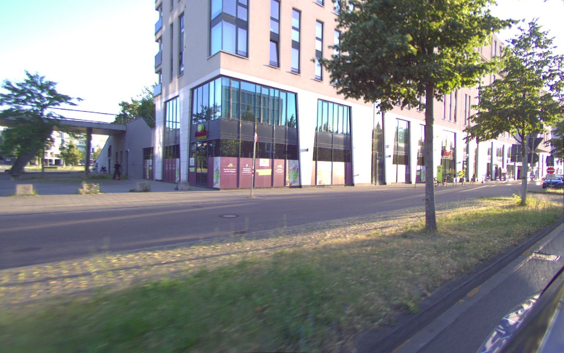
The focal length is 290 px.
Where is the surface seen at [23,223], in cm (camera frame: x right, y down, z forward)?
(-677, 128, 776)

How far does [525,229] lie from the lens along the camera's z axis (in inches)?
272

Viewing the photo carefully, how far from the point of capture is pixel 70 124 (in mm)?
29065

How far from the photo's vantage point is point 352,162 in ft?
85.9

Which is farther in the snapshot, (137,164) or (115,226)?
(137,164)

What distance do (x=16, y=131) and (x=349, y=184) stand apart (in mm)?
27733

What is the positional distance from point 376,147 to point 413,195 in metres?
12.6

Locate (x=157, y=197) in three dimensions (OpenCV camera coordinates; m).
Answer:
(-5.51, 1.09, 13.37)

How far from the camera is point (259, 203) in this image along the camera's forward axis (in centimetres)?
1295

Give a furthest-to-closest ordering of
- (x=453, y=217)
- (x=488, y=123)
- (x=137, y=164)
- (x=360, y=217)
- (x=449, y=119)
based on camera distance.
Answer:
(x=449, y=119) → (x=137, y=164) → (x=488, y=123) → (x=360, y=217) → (x=453, y=217)

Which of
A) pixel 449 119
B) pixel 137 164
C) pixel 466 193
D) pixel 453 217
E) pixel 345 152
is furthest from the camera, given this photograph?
pixel 449 119

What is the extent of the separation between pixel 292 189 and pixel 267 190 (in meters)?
2.14

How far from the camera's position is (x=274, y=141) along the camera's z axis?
800 inches

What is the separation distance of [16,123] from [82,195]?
20880 millimetres

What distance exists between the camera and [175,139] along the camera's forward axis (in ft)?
76.9

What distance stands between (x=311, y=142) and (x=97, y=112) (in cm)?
2695

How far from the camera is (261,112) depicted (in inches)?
775

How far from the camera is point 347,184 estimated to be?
25.7 m

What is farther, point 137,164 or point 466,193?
point 137,164

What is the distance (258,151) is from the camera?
64.0 feet

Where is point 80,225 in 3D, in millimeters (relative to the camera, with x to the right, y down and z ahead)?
(-5223, 1321, 7716)

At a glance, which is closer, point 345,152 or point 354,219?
point 354,219

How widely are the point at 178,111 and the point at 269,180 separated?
354 inches
